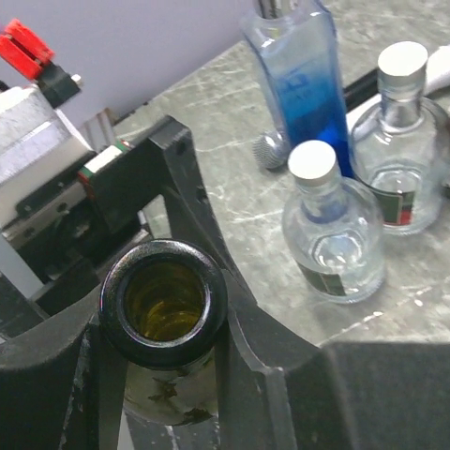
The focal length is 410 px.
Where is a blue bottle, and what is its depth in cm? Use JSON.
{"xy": [290, 27], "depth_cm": 30.1}
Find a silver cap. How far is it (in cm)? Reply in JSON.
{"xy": [314, 171], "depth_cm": 28.9}
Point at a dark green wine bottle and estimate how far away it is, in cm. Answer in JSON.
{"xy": [162, 290], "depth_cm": 11.5}
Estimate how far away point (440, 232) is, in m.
0.462
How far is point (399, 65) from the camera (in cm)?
29.9
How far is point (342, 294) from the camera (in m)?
0.442
